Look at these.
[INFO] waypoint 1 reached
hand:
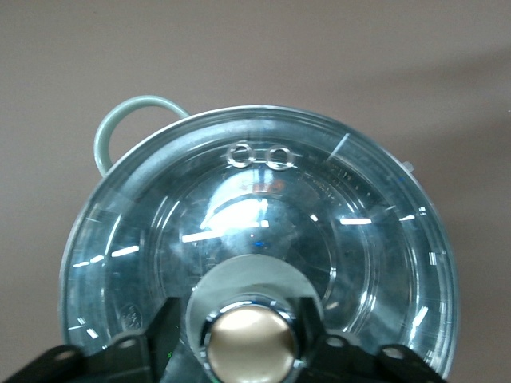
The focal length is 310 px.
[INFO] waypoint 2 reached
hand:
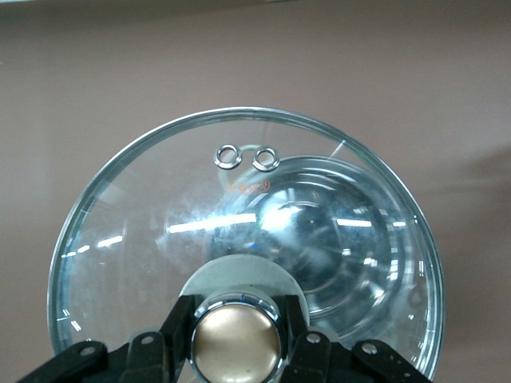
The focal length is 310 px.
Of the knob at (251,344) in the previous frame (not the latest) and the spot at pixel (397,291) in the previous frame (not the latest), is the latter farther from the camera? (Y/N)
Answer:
Y
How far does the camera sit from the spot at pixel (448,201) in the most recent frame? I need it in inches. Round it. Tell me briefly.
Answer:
Looks like 19 inches.
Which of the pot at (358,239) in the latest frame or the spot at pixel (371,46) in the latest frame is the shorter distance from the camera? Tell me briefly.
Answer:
The pot at (358,239) in the latest frame, it seems.
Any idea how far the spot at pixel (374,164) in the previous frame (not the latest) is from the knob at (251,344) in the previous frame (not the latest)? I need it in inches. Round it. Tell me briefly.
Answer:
About 5 inches, straight-line.
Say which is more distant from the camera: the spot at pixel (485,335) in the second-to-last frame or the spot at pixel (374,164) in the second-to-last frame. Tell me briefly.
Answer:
The spot at pixel (485,335) in the second-to-last frame is further away.
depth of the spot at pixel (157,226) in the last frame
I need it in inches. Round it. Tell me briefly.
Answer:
About 7 inches from the camera.
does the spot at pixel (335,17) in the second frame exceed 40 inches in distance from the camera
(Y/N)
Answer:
N
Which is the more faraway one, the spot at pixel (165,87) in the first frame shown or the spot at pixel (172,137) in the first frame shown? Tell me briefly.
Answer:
The spot at pixel (165,87) in the first frame shown, by depth.
